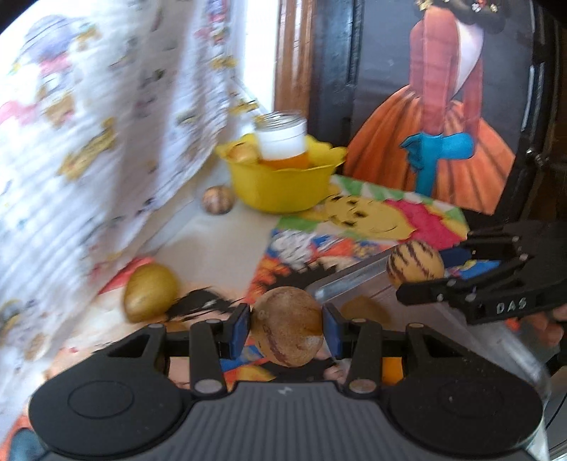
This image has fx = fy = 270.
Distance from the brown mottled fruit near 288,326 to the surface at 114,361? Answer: ~93 millimetres
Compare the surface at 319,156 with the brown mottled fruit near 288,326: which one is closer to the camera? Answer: the brown mottled fruit near 288,326
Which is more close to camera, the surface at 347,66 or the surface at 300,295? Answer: the surface at 300,295
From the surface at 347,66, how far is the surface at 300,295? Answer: ~708 millimetres
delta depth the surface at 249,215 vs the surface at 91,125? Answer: ~295 millimetres
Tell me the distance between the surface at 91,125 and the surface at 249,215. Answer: ~308 millimetres
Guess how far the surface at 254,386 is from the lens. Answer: ~58 millimetres
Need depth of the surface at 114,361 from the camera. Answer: ~60 millimetres
